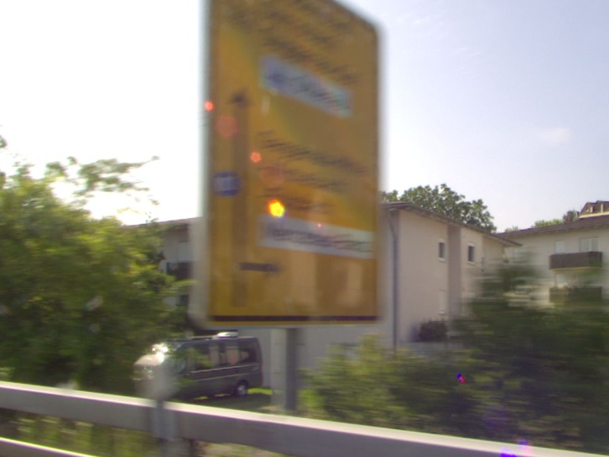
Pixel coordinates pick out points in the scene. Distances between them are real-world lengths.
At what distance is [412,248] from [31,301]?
23.1 meters

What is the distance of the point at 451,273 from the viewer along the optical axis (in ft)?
110

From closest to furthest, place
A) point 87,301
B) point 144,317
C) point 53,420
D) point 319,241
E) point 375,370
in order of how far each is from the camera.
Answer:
point 53,420, point 319,241, point 87,301, point 144,317, point 375,370

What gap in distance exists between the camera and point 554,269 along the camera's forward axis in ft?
171

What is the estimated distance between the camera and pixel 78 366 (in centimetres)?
735

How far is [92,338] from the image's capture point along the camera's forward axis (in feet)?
26.0

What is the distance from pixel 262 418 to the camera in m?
20.9

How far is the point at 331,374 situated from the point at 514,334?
87.7 feet

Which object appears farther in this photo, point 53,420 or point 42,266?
point 42,266

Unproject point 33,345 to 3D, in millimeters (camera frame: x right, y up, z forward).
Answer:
(-2987, -1269, 7346)

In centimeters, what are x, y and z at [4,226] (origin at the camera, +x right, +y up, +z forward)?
(-351, 0, 799)

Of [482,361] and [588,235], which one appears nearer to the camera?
[482,361]

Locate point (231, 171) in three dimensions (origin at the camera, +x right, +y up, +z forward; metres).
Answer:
(-0.55, 0.42, 5.06)

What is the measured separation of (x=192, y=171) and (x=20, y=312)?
4.62 metres

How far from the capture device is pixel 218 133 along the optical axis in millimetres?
5000

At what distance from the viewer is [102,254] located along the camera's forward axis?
784 centimetres

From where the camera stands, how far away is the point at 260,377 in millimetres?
27441

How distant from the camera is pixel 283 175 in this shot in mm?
5498

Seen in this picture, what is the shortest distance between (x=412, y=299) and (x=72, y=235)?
22.9 m

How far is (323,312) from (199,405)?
2018 centimetres

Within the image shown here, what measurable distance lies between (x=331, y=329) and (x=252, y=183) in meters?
1.52

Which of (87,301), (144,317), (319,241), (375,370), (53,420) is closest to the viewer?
(53,420)

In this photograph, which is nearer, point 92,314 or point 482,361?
point 482,361
